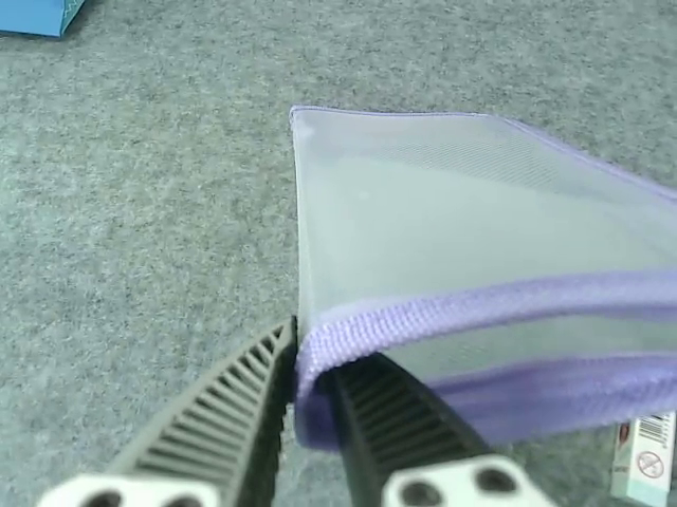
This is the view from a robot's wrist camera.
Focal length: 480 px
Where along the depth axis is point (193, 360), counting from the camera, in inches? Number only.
9.2
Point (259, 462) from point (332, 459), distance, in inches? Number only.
5.4
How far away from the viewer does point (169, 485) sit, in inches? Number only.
2.8
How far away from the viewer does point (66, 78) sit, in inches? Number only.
12.6
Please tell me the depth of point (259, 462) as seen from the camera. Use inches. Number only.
3.4
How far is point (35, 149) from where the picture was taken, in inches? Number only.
11.6
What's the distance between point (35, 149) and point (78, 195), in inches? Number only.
1.9
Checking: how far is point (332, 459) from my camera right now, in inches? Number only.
8.4
